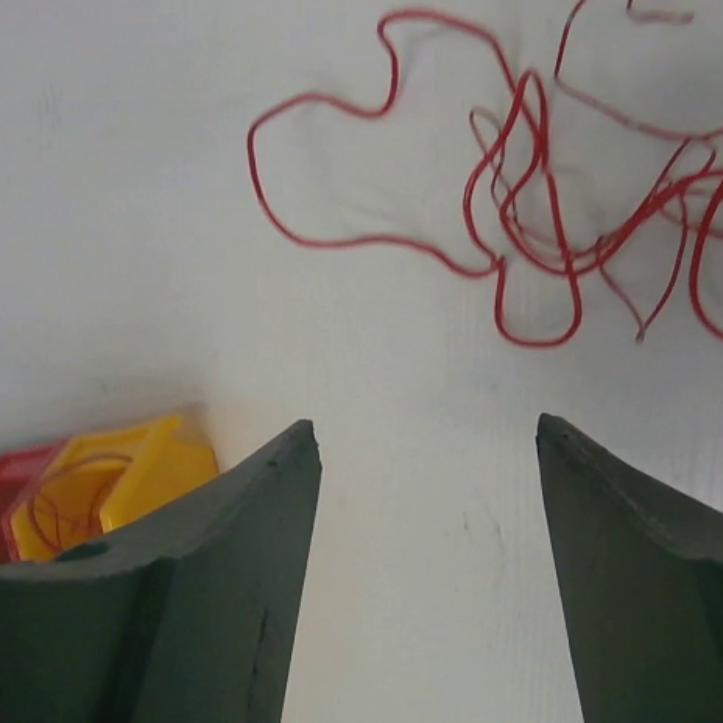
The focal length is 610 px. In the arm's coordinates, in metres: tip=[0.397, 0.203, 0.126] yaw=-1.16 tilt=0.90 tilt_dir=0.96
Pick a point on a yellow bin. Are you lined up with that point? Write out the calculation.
Yellow bin: pixel (55, 521)
Spot straight below the gripper: (586, 365)
Error right in the picture ~ -0.328 m
Error up in the picture ~ -0.123 m
Picture right, in the arm's axes = (cos(yaw), sin(yaw)) = (cos(-1.16), sin(-1.16)) = (0.399, -0.917)
Picture up, in the arm's axes = (-sin(yaw), cos(yaw)) = (0.917, 0.399)
Move = error right * picture right + error up * picture up = -0.328 * (0.399, -0.917) + (-0.123) * (0.917, 0.399) = (-0.244, 0.252) m
Goal = tip + move = (0.397, 0.203) + (-0.244, 0.252) = (0.153, 0.455) m
Length of the move = sqrt((-0.244)**2 + 0.252**2) = 0.351 m
Lined up (within 0.02 m)? 0.351 >= 0.02, so no
